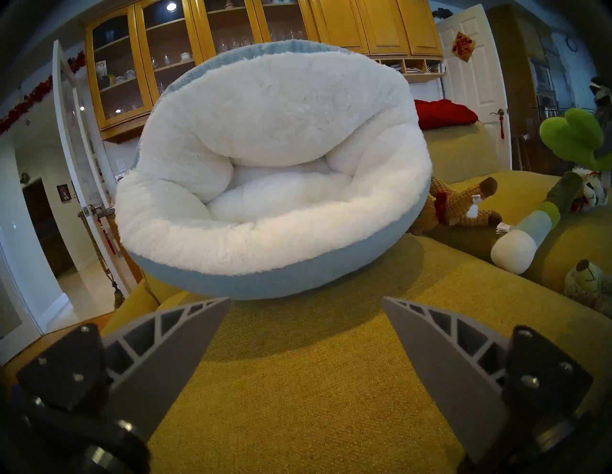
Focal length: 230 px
**camera to the long white-blue-green plush tube at <529, 231> distance pls
A rough figure will do. Tell me briefly.**
Around 28 centimeters.

**camera to the point at <422, 336> distance pls
A rough figure will do. Tell me briefly.**
Around 8 centimeters.

**camera to the point at <479, 112> distance pls
A rough figure will do. Tell me briefly.**
Around 208 centimeters.

**camera to the point at <394, 265> distance pls
A rough figure will do. Tell me briefly.**
Around 32 centimeters.

**camera to the point at <228, 306> distance pls
A rough figure will do. Tell me briefly.**
Around 11 centimeters.

**camera to the point at <485, 53> distance pls
A rough figure will do. Tell me briefly.**
Around 172 centimeters.

